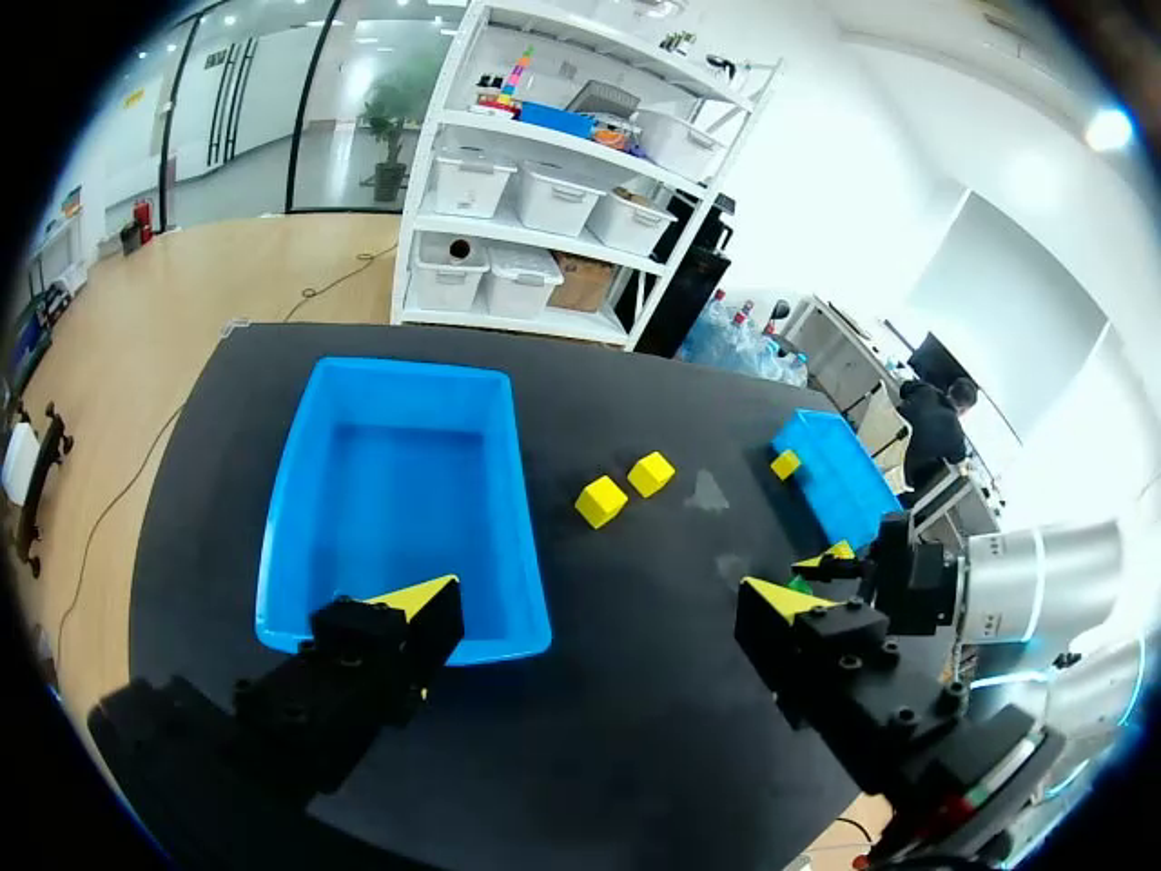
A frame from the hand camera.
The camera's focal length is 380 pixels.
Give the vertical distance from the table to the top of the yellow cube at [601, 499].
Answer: 2.9 centimeters
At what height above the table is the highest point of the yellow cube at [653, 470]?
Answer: 3.0 centimeters
